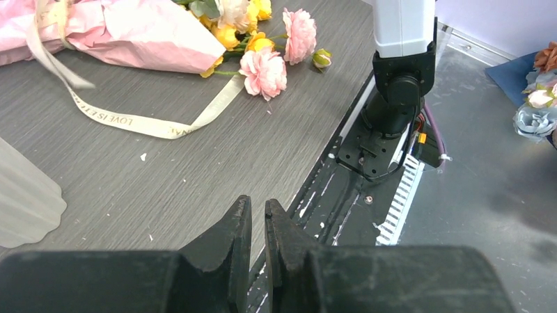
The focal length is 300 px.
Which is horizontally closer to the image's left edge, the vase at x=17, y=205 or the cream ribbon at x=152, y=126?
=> the vase
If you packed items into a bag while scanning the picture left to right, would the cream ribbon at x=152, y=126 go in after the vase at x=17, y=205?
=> yes
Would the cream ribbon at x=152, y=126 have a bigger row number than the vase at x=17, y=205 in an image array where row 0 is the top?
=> no
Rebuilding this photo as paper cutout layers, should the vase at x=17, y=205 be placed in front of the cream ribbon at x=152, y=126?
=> yes
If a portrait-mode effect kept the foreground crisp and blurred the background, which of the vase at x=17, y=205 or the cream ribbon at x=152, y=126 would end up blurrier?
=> the cream ribbon
